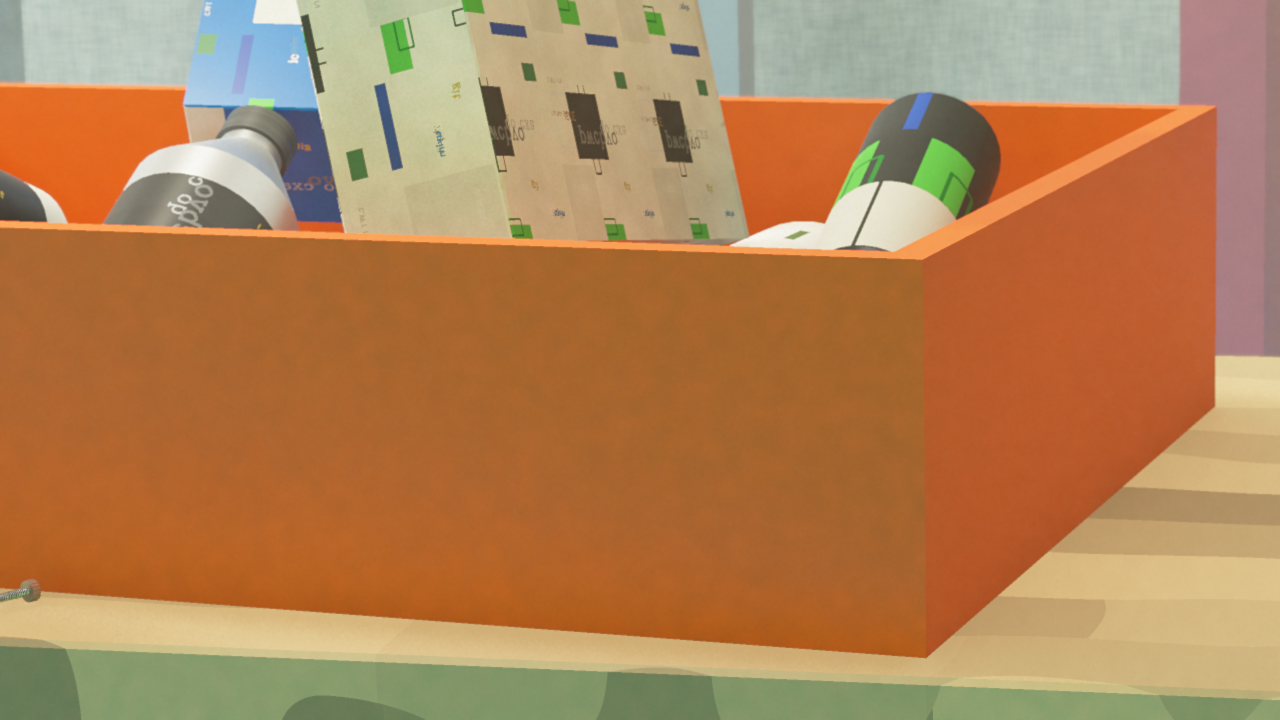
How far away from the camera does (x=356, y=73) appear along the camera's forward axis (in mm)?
1200

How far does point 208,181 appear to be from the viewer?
4.439ft

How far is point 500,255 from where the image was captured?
3.652 feet

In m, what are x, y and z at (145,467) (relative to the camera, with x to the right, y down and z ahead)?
(-0.159, 0.034, 1.171)

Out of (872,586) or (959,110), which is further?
(959,110)

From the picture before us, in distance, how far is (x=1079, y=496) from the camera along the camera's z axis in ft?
4.108

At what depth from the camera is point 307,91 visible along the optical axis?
1436 millimetres

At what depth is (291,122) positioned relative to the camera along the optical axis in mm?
1437

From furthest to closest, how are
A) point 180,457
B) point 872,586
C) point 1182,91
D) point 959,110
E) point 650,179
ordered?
point 1182,91 → point 959,110 → point 650,179 → point 180,457 → point 872,586

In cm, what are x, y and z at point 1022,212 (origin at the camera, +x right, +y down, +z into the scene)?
(12.2, -4.7, 116.6)

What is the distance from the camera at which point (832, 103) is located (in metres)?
1.475

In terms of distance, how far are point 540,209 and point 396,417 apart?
0.346ft

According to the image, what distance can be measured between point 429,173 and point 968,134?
10.78 inches

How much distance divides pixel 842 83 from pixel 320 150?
10.337ft

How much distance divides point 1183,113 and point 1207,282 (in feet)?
0.226

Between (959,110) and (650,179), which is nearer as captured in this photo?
(650,179)

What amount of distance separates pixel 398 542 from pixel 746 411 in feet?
0.412

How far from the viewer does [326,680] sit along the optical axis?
110.9 centimetres

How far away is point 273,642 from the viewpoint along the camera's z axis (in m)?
1.122

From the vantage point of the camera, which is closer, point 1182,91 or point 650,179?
point 650,179

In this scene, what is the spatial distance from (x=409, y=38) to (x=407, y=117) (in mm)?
26

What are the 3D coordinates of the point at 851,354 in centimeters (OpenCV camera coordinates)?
(6.2, -0.2, 107.8)

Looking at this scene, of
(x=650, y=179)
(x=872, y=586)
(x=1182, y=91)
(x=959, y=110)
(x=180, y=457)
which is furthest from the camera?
(x=1182, y=91)
